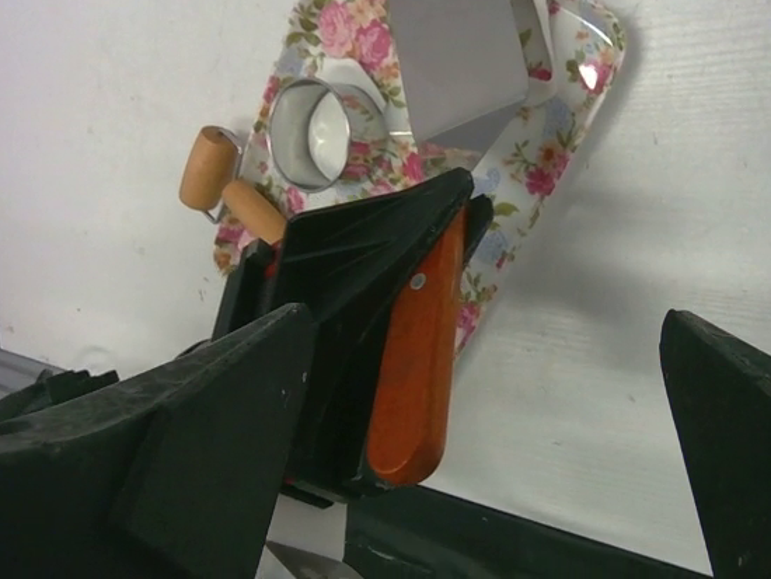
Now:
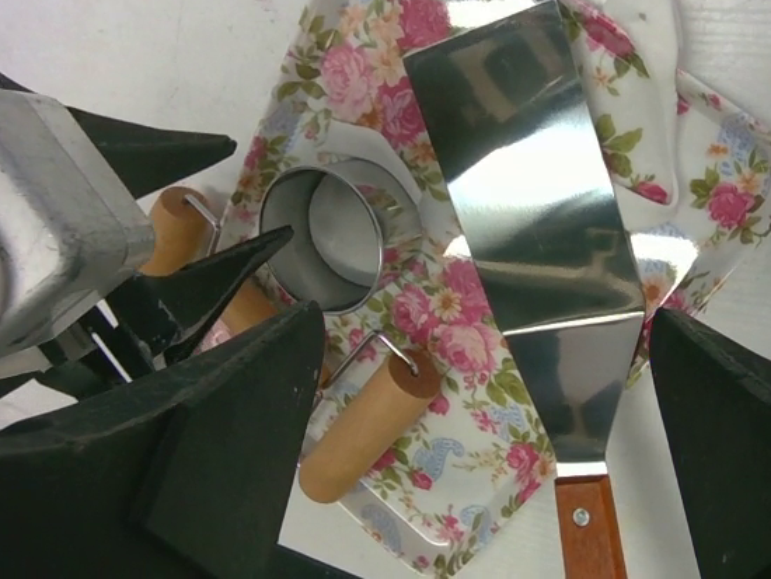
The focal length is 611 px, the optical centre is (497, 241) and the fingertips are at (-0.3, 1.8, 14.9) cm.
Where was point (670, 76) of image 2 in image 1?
out of view
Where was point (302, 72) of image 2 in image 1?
[304, 25]
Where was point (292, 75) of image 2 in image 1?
[296, 26]
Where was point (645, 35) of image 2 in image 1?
out of view
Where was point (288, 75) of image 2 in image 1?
[293, 26]
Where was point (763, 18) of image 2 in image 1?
out of view
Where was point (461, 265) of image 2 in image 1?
[415, 156]
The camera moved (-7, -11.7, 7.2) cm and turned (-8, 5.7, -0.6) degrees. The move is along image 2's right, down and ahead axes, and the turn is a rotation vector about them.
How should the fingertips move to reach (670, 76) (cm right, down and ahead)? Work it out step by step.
Match in image 1: out of view, so can't triangulate
Depth: about 21.9 cm
Right of the camera = (x - centre x) * depth / focal length = (670 - 497) * 21.9 / 611 = 6.2 cm
Down from the camera = (y - centre y) * depth / focal length = (76 - 241) * 21.9 / 611 = -5.9 cm
From the fingertips = (right, down, depth) - fingertips = (6.2, -5.9, 21.9) - (-0.3, 1.8, 14.9) = (6.5, -7.7, 7.0) cm
Is that point where the fingertips would close? no
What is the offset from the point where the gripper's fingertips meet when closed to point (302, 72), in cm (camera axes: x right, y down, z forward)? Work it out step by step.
Match in image 1: (304, 25)
Lens distortion: small
Without the rotation = (304, 25) rotated by (8, -5.7, 0.6) degrees = (223, -90)
Disparity in y = -90 - 72 = -162 px
Pixels from centre = -90 - 241 = -331 px
Depth = (focal length * move down - pixels from centre * move ahead) / disparity = (611 * (-11.7) - (-331) * 7.2) / (-162) = (-7148.7 - (-2383.2)) / (-162) = -4765.5 / (-162) = 29.4 cm
Right of the camera = (x - centre x) * depth / focal length = (302 - 497) * 29.4 / 611 = -9.4 cm
Down from the camera = (y - centre y) * depth / focal length = (72 - 241) * 29.4 / 611 = -8.1 cm
From the fingertips = (right, down, depth) - fingertips = (-9.4, -8.1, 29.4) - (-0.3, 1.8, 14.9) = (-9.1, -9.9, 14.5) cm
Is that point where the fingertips would close? no
